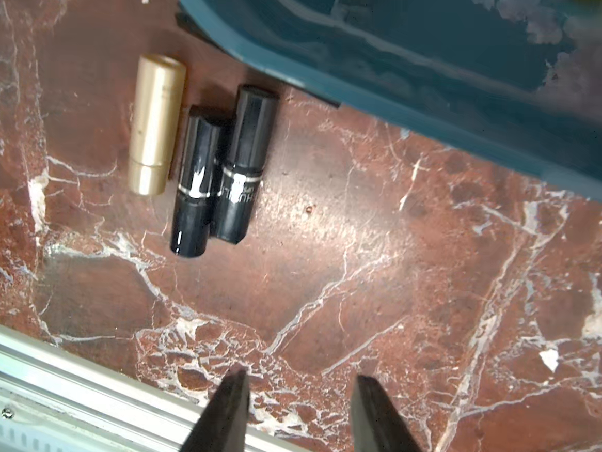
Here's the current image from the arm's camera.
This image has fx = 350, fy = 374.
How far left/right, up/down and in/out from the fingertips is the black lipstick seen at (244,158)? Getting the fingertips onto the black lipstick seen at (244,158) requires moving 2.7 cm left, 2.7 cm up and 9.1 cm forward.
